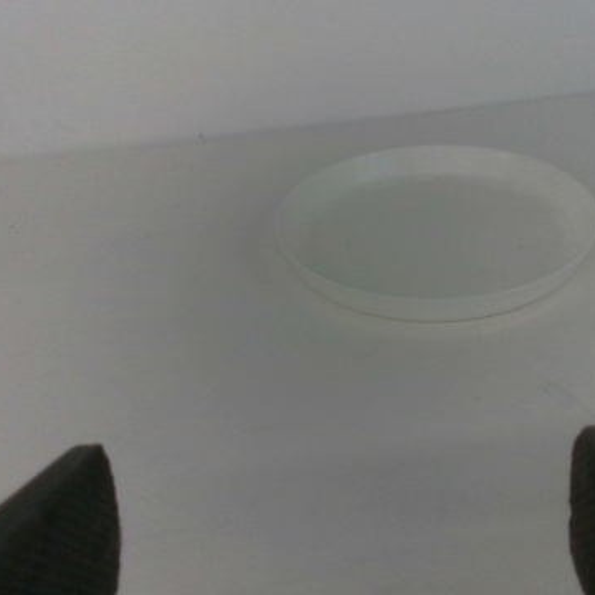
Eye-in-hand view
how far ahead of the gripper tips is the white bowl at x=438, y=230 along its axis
Approximately 13.2 inches.

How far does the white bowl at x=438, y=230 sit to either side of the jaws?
2.6 inches right, more or less.

